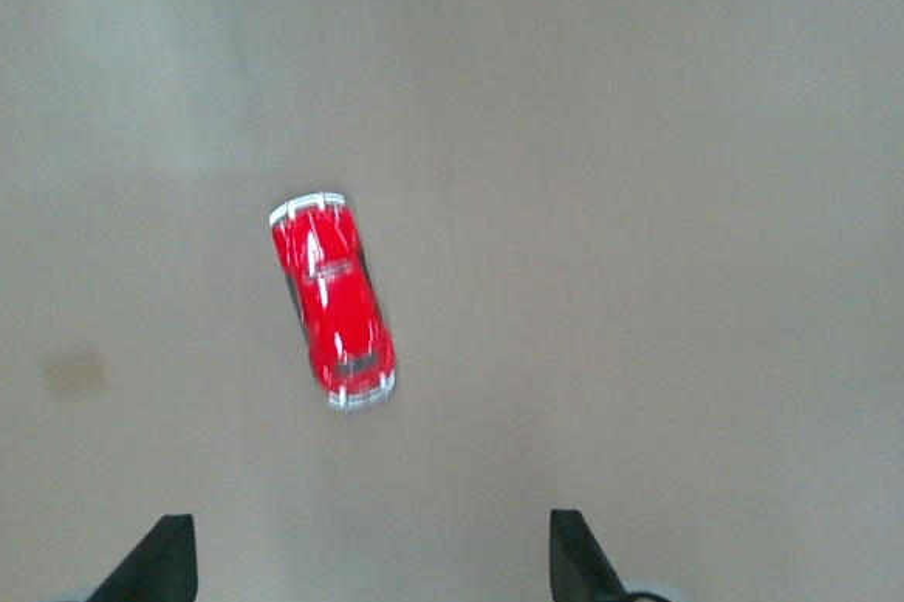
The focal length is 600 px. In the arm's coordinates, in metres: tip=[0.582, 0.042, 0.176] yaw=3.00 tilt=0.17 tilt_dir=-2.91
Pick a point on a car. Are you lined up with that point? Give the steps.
Car: pixel (313, 228)
Going straight down, the gripper lands at: (347, 401)
Error right in the picture ≈ -0.016 m
Error up in the picture ≈ 0.097 m
Picture right, in the arm's axes = (cos(yaw), sin(yaw)) = (cos(3.00), sin(3.00)) = (-0.990, 0.141)
Picture up, in the arm's axes = (-sin(yaw), cos(yaw)) = (-0.141, -0.990)
Move = error right × picture right + error up × picture up = -0.016 × (-0.990, 0.141) + 0.097 × (-0.141, -0.990) = (0.002, -0.098) m
Target = tip + move = (0.582, 0.042) + (0.002, -0.098) = (0.584, -0.056) m
Distance to move = √(0.002² + (-0.098)²) = 0.098 m
Lined up (within 0.02 m)? 0.098 ≥ 0.02, so no
